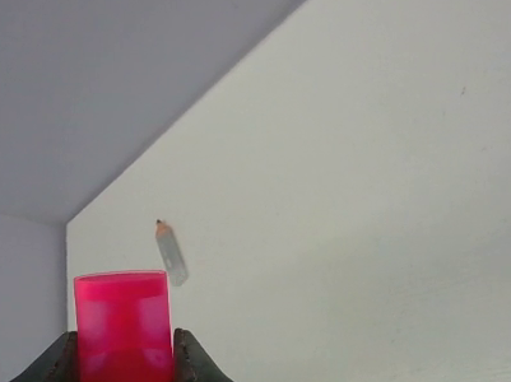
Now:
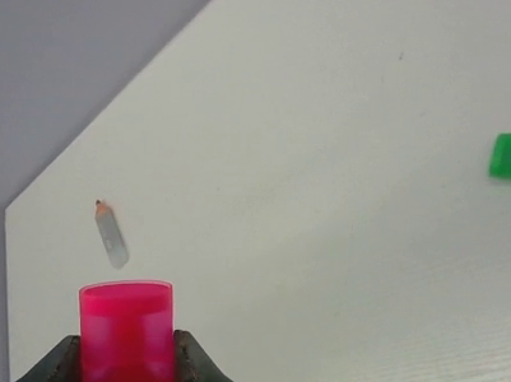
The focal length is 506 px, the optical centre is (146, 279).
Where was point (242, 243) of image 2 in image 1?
[301, 268]
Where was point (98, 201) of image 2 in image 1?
[159, 221]
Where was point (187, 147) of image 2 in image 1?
[248, 172]
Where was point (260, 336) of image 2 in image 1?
[317, 358]
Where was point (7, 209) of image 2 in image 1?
[68, 224]
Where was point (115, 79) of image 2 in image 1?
[177, 105]
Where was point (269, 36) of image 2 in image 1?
[330, 68]
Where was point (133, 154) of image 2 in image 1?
[193, 177]
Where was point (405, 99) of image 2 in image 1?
[467, 135]
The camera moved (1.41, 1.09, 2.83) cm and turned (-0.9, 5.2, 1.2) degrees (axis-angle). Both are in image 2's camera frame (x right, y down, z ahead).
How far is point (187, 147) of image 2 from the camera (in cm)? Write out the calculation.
In image 1: (248, 172)
Lens distortion: small
Without the rotation = (248, 172) rotated by (0.9, -5.2, -1.2) degrees = (199, 164)
Shift in y = 164 - 147 = 17 px
Pixels from centre = 164 - 279 = -115 px
Depth = (focal length × move down - pixels from centre × move ahead) / shift = (506 × 1.09 - (-115) × 2.83) / 17 = (551.54 - (-325.45)) / 17 = 876.99 / 17 = 51.6 cm
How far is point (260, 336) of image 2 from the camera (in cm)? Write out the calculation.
In image 1: (317, 358)
Lens distortion: small
Without the rotation = (317, 358) rotated by (0.9, -5.2, -1.2) degrees = (268, 345)
Shift in y = 345 - 336 = 9 px, too small to triangulate
Depth by eye ≈ 41.5 cm
